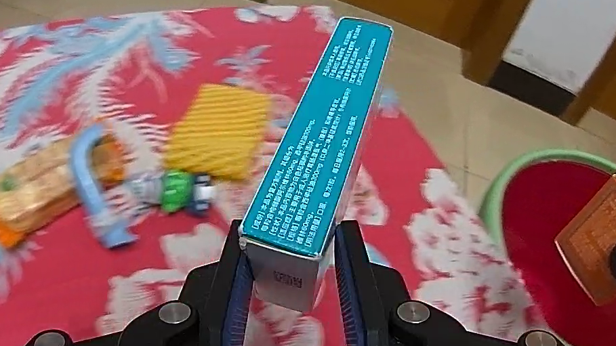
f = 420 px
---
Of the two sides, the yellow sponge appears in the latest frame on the left.
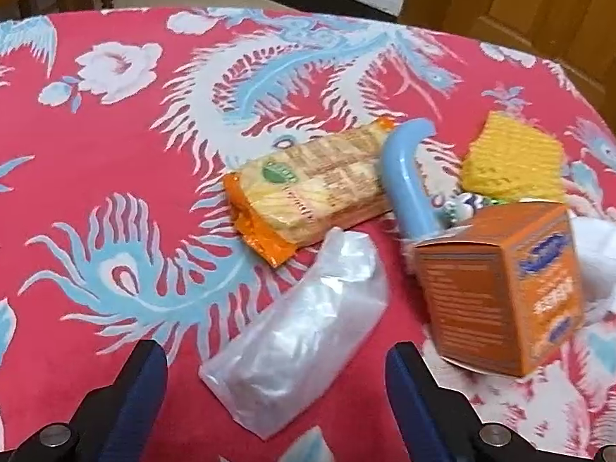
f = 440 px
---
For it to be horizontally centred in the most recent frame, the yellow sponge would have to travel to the left.
